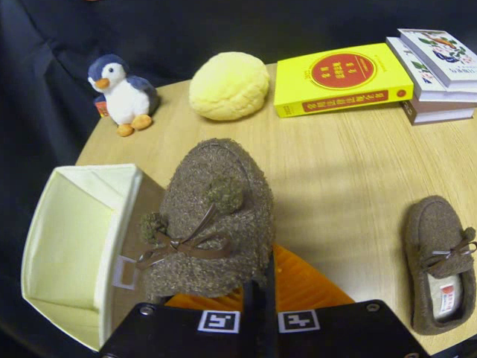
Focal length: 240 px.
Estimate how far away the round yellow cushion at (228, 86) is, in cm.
47.7
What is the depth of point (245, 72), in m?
0.442
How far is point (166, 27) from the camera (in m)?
0.619
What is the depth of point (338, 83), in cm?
43.6
